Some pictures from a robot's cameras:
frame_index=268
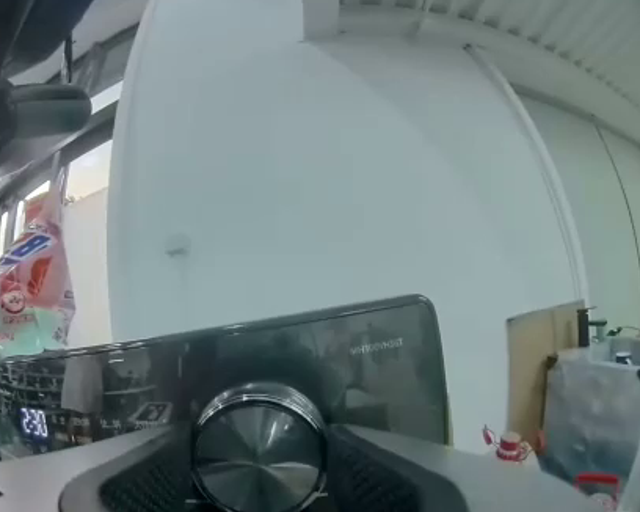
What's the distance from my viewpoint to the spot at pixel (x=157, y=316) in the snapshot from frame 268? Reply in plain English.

The camera's distance to the spot at pixel (x=157, y=316) in the snapshot from frame 268 comes out to 84.6 cm.

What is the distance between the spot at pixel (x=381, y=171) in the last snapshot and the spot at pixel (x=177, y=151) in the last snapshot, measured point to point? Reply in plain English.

The distance from the spot at pixel (x=381, y=171) in the last snapshot to the spot at pixel (x=177, y=151) in the last snapshot is 99.3 cm.

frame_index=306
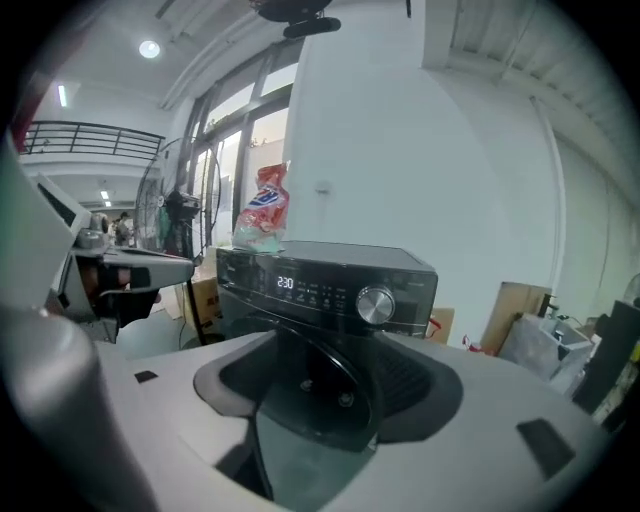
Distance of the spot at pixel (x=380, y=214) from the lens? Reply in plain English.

The estimated depth of the spot at pixel (x=380, y=214) from the camera is 97.1 cm.

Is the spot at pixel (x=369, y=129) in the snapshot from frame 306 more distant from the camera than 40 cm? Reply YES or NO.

YES

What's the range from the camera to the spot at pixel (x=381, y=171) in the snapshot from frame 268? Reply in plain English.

Relative to the camera, the spot at pixel (x=381, y=171) in the snapshot from frame 268 sits at a depth of 108.8 cm.

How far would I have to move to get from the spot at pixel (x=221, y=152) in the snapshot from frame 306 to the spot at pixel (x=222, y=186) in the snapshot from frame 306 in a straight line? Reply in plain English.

The distance of the spot at pixel (x=221, y=152) in the snapshot from frame 306 from the spot at pixel (x=222, y=186) in the snapshot from frame 306 is about 67.8 cm.

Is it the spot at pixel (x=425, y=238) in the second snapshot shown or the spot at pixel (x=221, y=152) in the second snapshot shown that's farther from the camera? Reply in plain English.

Of the spot at pixel (x=425, y=238) in the second snapshot shown and the spot at pixel (x=221, y=152) in the second snapshot shown, the one with the larger depth is the spot at pixel (x=221, y=152) in the second snapshot shown.

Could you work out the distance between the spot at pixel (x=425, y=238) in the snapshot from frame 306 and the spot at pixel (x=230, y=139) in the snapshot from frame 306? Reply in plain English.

The estimated distance from the spot at pixel (x=230, y=139) in the snapshot from frame 306 to the spot at pixel (x=425, y=238) in the snapshot from frame 306 is 302.9 cm.

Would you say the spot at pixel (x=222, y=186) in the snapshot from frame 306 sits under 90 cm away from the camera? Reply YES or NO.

NO

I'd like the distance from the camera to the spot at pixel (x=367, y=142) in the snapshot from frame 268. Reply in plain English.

The picture puts the spot at pixel (x=367, y=142) in the snapshot from frame 268 at a depth of 112.4 cm.

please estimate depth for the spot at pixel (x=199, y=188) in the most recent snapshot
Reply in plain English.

From where the picture was taken, the spot at pixel (x=199, y=188) in the most recent snapshot is about 229.5 cm away.

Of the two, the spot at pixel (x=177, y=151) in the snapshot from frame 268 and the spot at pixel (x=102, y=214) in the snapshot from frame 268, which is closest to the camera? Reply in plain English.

Of the spot at pixel (x=102, y=214) in the snapshot from frame 268 and the spot at pixel (x=177, y=151) in the snapshot from frame 268, the one nearer the lens is the spot at pixel (x=177, y=151) in the snapshot from frame 268.

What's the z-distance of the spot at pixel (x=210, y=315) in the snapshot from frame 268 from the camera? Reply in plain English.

From the lens, the spot at pixel (x=210, y=315) in the snapshot from frame 268 is about 87.4 cm away.

